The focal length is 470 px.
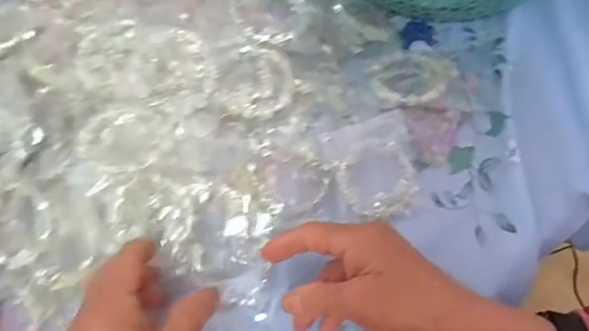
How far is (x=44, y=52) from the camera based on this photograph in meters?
0.405

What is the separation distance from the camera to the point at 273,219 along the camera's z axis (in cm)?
34.4

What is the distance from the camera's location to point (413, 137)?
1.200ft

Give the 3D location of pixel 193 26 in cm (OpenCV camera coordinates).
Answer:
(-7.7, -10.8, 40.1)

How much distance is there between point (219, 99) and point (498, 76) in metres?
0.221

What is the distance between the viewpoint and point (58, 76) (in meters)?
0.397

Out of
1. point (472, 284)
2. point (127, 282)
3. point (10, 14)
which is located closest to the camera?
point (127, 282)

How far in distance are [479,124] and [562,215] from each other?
96 millimetres

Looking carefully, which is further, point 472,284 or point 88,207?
point 88,207

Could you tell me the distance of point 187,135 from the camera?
361 mm

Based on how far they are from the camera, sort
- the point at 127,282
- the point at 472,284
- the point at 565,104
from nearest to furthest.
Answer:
the point at 127,282 < the point at 472,284 < the point at 565,104

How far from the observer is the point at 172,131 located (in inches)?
14.06

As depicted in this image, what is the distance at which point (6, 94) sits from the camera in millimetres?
403

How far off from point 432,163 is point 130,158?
22.4 cm

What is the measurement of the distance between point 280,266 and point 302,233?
0.061 meters

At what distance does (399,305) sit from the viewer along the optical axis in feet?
0.789

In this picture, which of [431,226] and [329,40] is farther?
[329,40]

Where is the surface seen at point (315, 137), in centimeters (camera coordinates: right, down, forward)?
(1.8, -2.0, 36.0)

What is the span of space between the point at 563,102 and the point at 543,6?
0.104 metres

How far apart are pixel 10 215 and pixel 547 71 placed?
43.8 centimetres

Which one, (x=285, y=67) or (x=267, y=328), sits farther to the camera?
(x=285, y=67)

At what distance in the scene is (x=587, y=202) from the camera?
0.323 meters

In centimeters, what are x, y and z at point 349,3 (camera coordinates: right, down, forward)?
(5.0, -14.1, 42.0)
